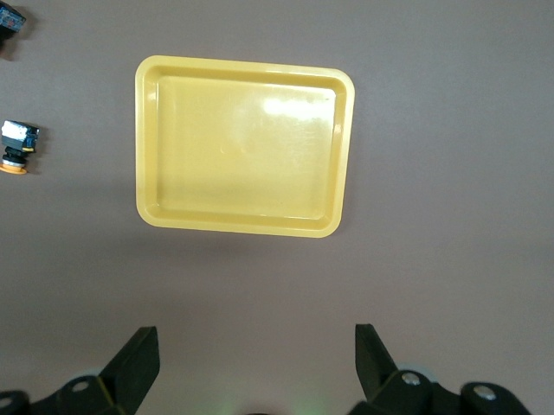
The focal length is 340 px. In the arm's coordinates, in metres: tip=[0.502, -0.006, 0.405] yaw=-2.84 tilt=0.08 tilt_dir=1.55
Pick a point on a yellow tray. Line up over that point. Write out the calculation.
Yellow tray: at (244, 145)
Where the gripper would land: (276, 198)
Offset right in the picture ≈ -0.050 m
Offset up in the picture ≈ 0.087 m
Picture right, in the arm's axes = (cos(yaw), sin(yaw)) = (cos(-2.84), sin(-2.84)) = (-0.955, -0.297)
Picture up, in the arm's axes = (-sin(yaw), cos(yaw)) = (0.297, -0.955)
Move = offset right * picture right + offset up * picture up = -0.050 * (-0.955, -0.297) + 0.087 * (0.297, -0.955) = (0.074, -0.068) m
Goal = tip + move = (0.502, -0.006) + (0.074, -0.068) = (0.576, -0.074) m
Length of the move = sqrt(0.074^2 + (-0.068)^2) = 0.100 m
Lined up before the move (within 0.02 m)? 0.100 >= 0.02, so no
